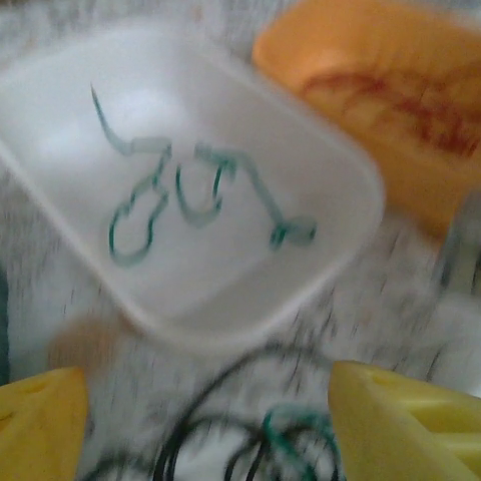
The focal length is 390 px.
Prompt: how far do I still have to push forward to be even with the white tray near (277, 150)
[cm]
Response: 20.5 centimetres

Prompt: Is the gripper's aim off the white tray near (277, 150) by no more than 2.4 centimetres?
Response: no

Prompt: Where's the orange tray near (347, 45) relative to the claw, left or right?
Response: right

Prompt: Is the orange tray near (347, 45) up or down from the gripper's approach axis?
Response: up

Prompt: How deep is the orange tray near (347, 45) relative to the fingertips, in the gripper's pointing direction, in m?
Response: 0.342 metres

